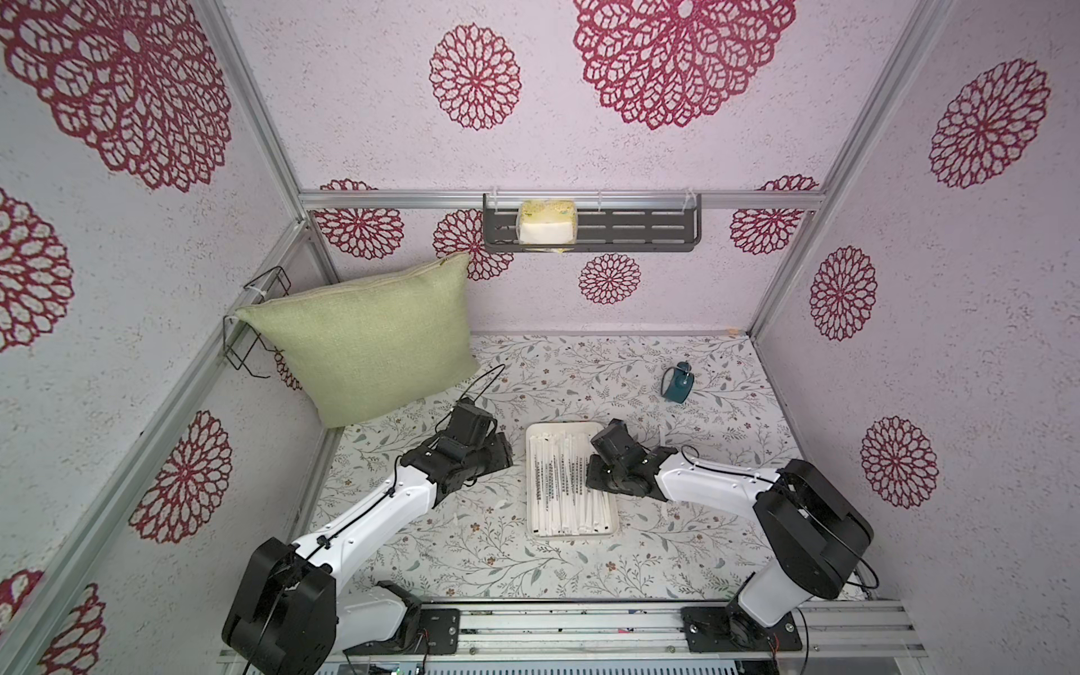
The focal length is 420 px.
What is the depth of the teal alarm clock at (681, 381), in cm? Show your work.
Opposite edges: (675, 401), (687, 361)
True size ≈ 10.3 cm
Size in pixels = √((687 - 675)² + (401 - 361)²) = 42 px
Depth = focal length × true size / size in pixels = 420 × 10.3 / 42 = 103.0 cm
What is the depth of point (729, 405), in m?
1.08
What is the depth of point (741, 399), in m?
1.09
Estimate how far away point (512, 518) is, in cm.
89.2
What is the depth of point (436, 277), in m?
0.85
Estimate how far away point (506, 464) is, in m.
0.76
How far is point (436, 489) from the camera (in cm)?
58.2
